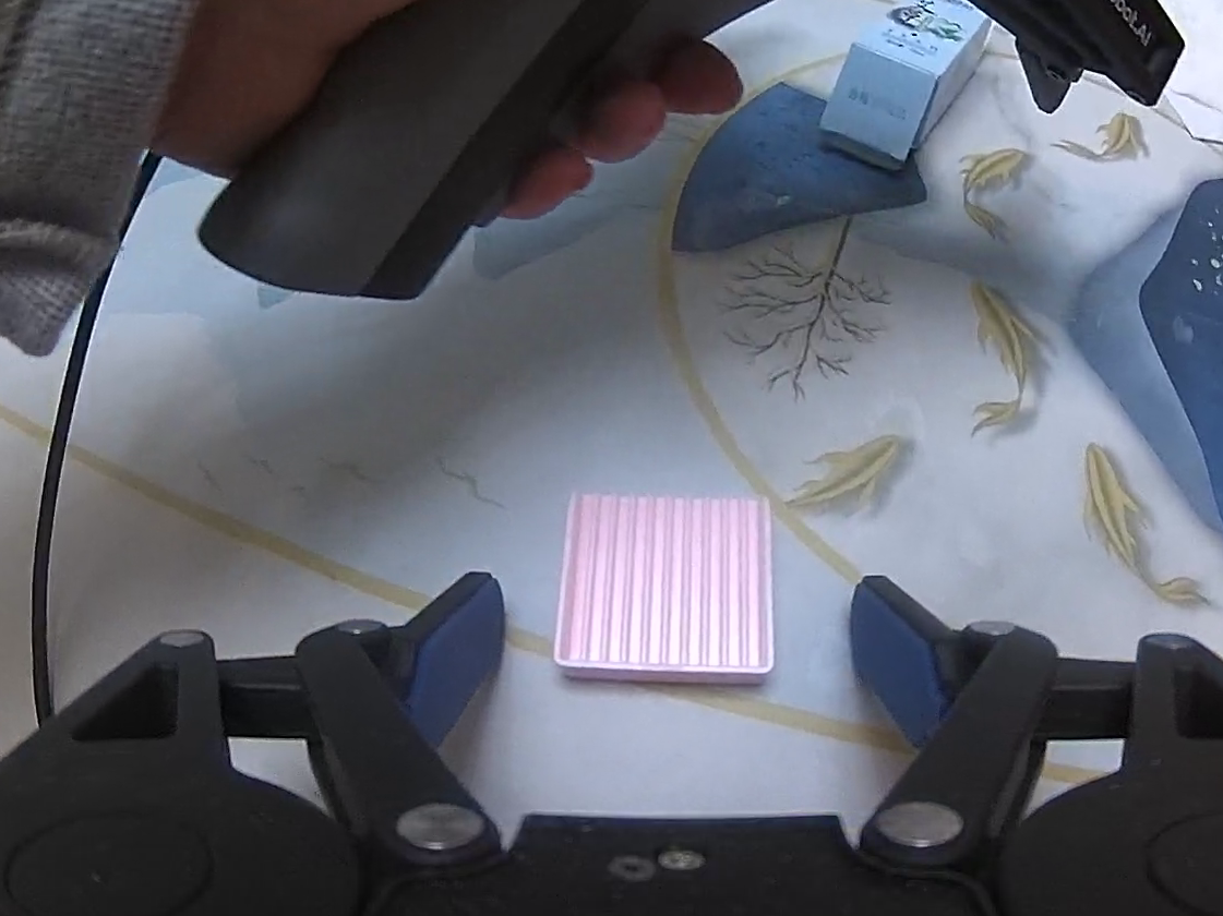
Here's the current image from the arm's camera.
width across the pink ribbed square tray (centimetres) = 4.3
